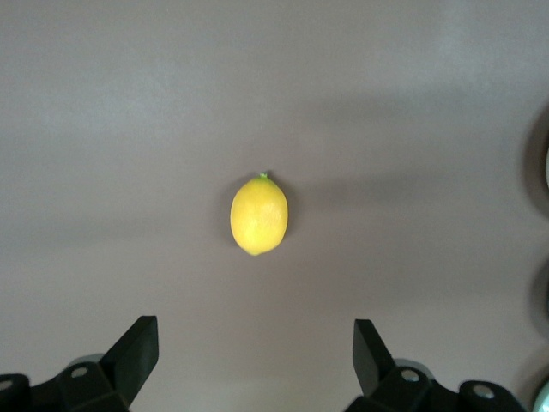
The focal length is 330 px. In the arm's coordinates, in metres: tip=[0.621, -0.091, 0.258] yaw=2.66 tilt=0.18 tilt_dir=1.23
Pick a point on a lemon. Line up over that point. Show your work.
Lemon: at (260, 205)
Where the gripper would land: (261, 222)
Offset right in the picture ≈ -0.001 m
Offset up in the picture ≈ 0.017 m
Picture right, in the arm's axes = (cos(yaw), sin(yaw)) = (cos(2.66), sin(2.66)) = (-0.886, 0.463)
Picture up, in the arm's axes = (-sin(yaw), cos(yaw)) = (-0.463, -0.886)
Move = offset right × picture right + offset up × picture up = -0.001 × (-0.886, 0.463) + 0.017 × (-0.463, -0.886) = (-0.007, -0.016) m
Target = tip + move = (0.621, -0.091) + (-0.007, -0.016) = (0.614, -0.107) m
Distance to move = √((-0.007)² + (-0.016)²) = 0.017 m
Lined up before the move (within 0.02 m)? 0.017 < 0.02, so yes
